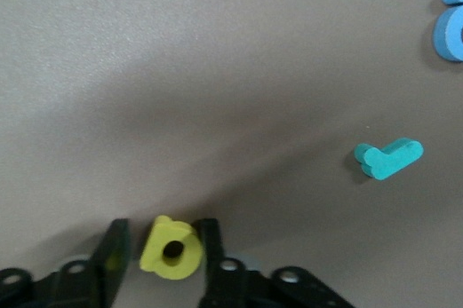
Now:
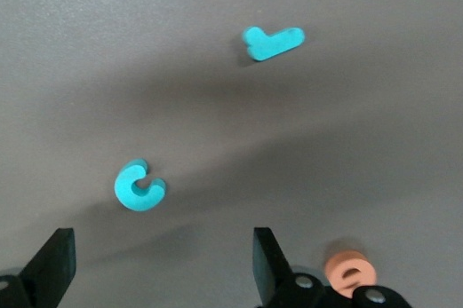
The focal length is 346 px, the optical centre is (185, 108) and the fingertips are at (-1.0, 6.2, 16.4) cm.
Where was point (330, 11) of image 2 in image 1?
[440, 115]
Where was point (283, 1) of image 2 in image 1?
[390, 112]
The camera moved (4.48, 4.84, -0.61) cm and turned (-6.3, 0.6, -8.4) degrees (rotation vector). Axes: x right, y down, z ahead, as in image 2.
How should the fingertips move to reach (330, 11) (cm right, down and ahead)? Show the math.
In image 1: (440, 115)
Lens distortion: small
Corrected for the turn = (440, 115) rotated by (6.3, -0.6, 8.4) degrees = (433, 114)
Shift in x = 433 - 330 = 103 px
Pixels from centre = 433 - 185 = 248 px
Depth = (focal length * move right - pixels from centre * move ahead) / shift = (346 * 4.48 - 248 * (-0.61)) / 103 = (1550.08 - (-151.28)) / 103 = 1701.36 / 103 = 16.5 cm
Right of the camera = (x - centre x) * depth / focal length = (330 - 185) * 16.5 / 346 = 6.9 cm
Down from the camera = (y - centre y) * depth / focal length = (11 - 108) * 16.5 / 346 = -4.6 cm
Offset = (right, down, depth) - fingertips = (6.9, -4.6, 16.5) - (-1.0, 6.2, 16.4) = (7.9, -10.8, 0.1) cm
Between the fingers? no
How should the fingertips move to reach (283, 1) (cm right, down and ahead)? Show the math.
In image 1: (390, 112)
Lens distortion: small
Corrected for the turn = (390, 112) rotated by (6.3, -0.6, 8.4) degrees = (385, 104)
Shift in y = 104 - 1 = 103 px
Pixels from centre = 104 - 108 = -4 px
Depth = (focal length * move down - pixels from centre * move ahead) / shift = (346 * 4.84 - (-4) * (-0.61)) / 103 = (1674.64 - 2.44) / 103 = 1672.2 / 103 = 16.2 cm
Right of the camera = (x - centre x) * depth / focal length = (283 - 185) * 16.2 / 346 = 4.6 cm
Down from the camera = (y - centre y) * depth / focal length = (1 - 108) * 16.2 / 346 = -5.0 cm
Offset = (right, down, depth) - fingertips = (4.6, -5.0, 16.2) - (-1.0, 6.2, 16.4) = (5.6, -11.2, -0.2) cm
Between the fingers? no
